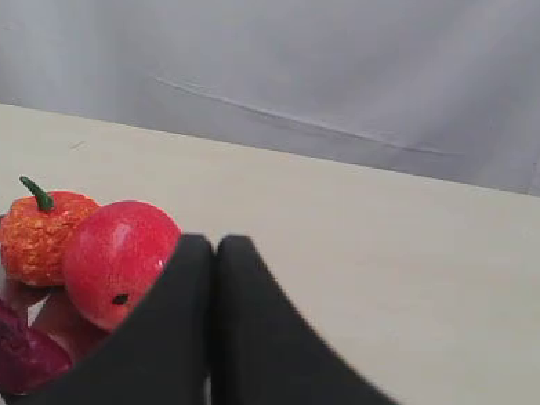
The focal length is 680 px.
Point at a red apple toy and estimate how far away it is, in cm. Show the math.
Pixel: (119, 250)
Edges: (75, 307), (151, 206)
Apparent span = sqrt((151 - 75)**2 + (307 - 206)**2) = 126 px
Physical span ~ 7.8 cm
Distance = focal length * physical span / apparent span = 680 * 7.8 / 126 = 42.1 cm
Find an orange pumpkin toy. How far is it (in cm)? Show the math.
Pixel: (32, 231)
Edges: (20, 280), (60, 191)
Apparent span = sqrt((60 - 20)**2 + (280 - 191)**2) = 98 px
Physical span ~ 7.0 cm
Distance = focal length * physical span / apparent span = 680 * 7.0 / 98 = 48.6 cm
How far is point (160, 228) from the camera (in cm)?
43.6
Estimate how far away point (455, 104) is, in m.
1.011
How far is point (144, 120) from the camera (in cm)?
119.7
